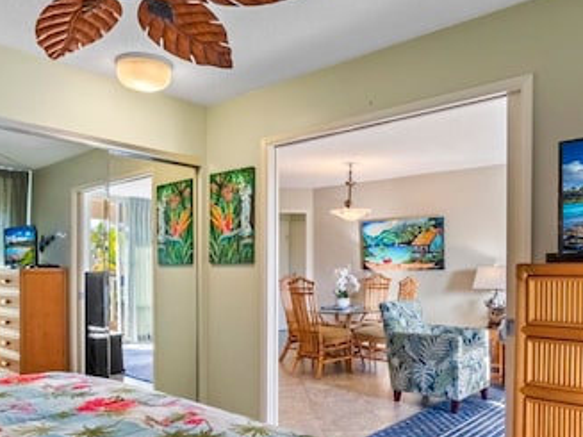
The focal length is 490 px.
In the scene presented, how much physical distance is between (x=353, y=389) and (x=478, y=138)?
276 centimetres

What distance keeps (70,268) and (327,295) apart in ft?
15.5

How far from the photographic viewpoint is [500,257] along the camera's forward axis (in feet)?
19.6

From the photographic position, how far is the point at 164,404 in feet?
5.13

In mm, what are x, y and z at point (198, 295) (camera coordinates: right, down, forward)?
(-724, 608, 3766)

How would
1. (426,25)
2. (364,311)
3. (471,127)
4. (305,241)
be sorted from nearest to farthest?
(426,25), (471,127), (364,311), (305,241)

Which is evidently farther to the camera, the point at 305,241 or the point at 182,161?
the point at 305,241

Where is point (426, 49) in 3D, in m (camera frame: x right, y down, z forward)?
(0.71, -0.87, 2.75)

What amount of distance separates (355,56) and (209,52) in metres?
1.23

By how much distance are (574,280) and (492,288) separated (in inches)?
165

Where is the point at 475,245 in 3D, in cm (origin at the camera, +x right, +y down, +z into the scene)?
(227, 36, 622)

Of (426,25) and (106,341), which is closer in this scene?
(426,25)

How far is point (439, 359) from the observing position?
402 centimetres

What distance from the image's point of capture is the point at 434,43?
8.92ft

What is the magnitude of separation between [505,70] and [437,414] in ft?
9.09

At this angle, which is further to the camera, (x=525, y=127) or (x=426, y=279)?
(x=426, y=279)

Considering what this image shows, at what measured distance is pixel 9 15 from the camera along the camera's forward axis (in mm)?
2463

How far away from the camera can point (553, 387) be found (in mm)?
1757

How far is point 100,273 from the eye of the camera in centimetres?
369

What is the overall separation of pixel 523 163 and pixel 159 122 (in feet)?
7.80

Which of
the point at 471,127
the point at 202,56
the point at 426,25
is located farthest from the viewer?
the point at 471,127

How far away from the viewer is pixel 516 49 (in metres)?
2.44

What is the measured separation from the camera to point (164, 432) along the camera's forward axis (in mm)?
1265
